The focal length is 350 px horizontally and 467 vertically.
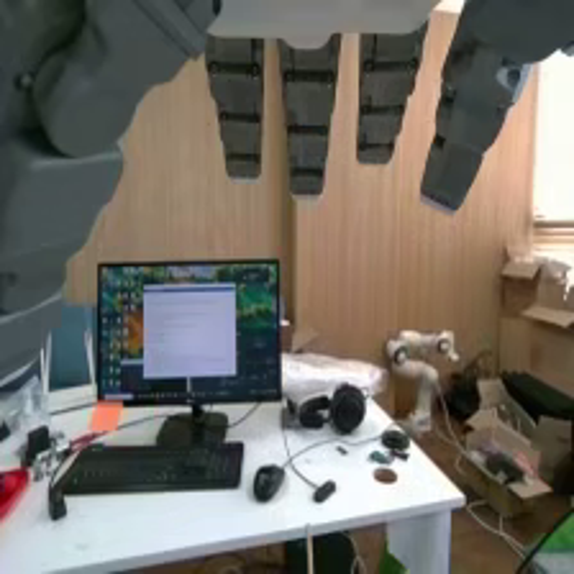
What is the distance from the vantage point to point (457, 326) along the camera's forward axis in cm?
305.2

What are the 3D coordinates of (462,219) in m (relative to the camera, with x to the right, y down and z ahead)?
(1.480, -0.433, 3.006)

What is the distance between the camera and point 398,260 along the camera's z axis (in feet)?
9.33

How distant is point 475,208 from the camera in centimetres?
303.8

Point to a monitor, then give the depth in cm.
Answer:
(190, 336), 103.4 cm

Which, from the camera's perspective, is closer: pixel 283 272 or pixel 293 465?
pixel 293 465

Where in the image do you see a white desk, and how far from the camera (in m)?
(360,513), 0.765 m

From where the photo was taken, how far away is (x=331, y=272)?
270.1 centimetres

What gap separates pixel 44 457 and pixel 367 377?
0.97 meters

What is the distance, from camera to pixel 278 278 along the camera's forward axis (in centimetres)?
106.0

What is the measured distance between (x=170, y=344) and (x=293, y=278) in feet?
5.79

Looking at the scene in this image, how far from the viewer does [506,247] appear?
314.2cm

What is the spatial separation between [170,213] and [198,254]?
0.30m

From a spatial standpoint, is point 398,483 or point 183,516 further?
point 398,483

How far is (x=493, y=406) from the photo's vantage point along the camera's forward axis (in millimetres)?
2667

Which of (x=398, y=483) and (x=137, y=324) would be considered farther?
(x=137, y=324)

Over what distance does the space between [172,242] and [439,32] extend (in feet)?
8.25

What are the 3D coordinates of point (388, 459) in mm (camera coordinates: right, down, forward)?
(263, 353, 941)

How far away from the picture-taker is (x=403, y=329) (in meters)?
2.90
